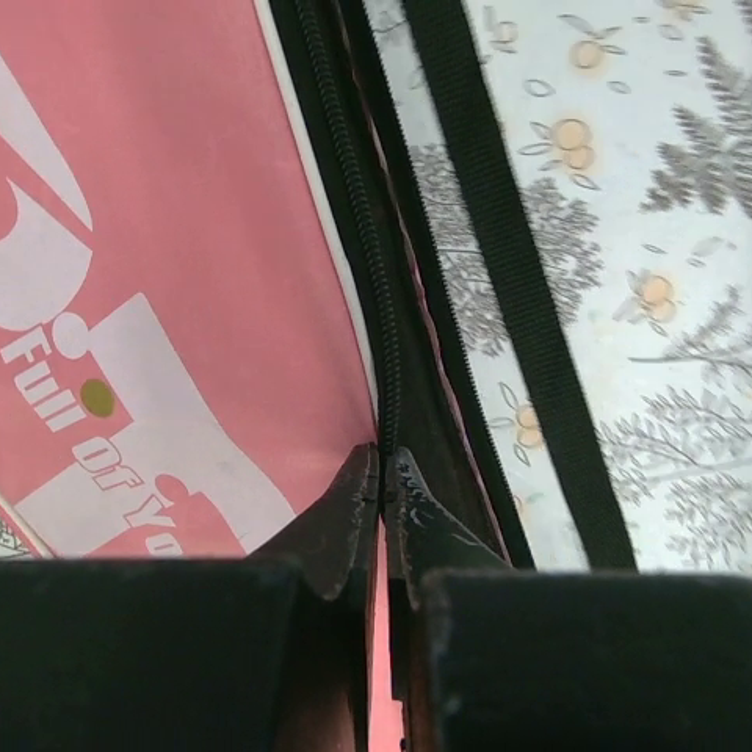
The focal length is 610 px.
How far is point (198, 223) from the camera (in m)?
0.13
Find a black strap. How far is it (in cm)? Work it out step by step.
Location: (441, 30)
Edges: (496, 292), (544, 277)
Span in pixels = sqrt((544 - 496)^2 + (292 - 277)^2) = 50 px
Physical span ≈ 1.7 cm
Depth = focal length * physical span / span in pixels = 610 * 1.7 / 50 = 20.7 cm
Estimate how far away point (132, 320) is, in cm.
14.2
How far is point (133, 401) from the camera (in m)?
0.15
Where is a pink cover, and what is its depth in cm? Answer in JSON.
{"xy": [121, 325], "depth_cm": 14.3}
